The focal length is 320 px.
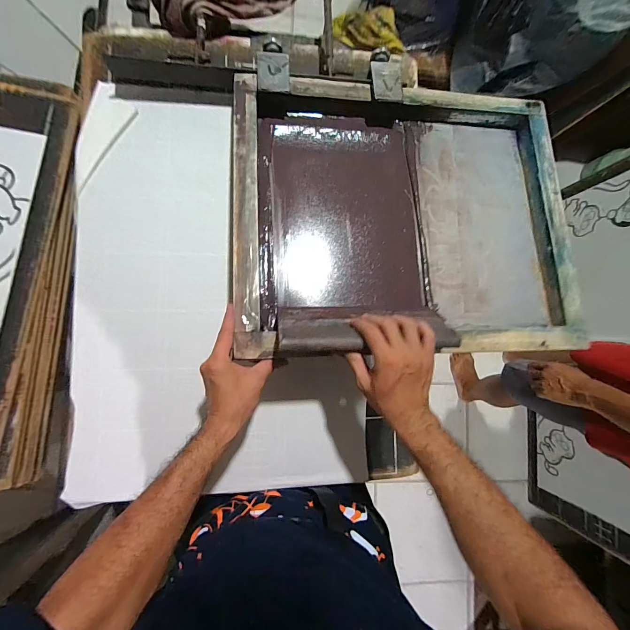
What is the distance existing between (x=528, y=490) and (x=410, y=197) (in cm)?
145.4

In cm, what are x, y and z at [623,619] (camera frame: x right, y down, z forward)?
(128.6, 126.8, 134.8)

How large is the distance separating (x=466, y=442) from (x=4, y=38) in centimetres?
214.9

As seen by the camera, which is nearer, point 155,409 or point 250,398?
point 250,398

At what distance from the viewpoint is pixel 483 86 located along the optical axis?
3.830 feet

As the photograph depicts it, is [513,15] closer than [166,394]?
No

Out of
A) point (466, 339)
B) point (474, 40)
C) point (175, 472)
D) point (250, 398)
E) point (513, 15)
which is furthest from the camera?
point (474, 40)

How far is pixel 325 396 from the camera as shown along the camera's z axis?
0.58 meters

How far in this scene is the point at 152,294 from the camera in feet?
1.81

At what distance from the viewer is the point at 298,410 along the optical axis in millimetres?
579

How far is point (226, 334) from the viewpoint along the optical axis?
17.05 inches

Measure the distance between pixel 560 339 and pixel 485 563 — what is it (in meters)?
0.37

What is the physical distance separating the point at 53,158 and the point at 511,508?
0.94 m

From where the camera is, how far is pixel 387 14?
2.117 feet

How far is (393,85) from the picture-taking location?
1.801 feet

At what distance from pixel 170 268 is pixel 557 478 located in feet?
5.19

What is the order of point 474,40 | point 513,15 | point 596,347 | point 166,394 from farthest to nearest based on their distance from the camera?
point 474,40 → point 513,15 → point 596,347 → point 166,394

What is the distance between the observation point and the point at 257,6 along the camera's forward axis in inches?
23.78

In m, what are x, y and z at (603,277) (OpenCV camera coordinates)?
(1.025, -0.135, 1.152)

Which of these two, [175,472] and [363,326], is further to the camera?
[363,326]

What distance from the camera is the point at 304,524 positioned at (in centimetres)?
42.8

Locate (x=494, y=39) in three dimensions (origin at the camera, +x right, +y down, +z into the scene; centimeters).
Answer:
(59.7, -91.8, 107.9)

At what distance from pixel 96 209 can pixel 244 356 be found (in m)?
0.36
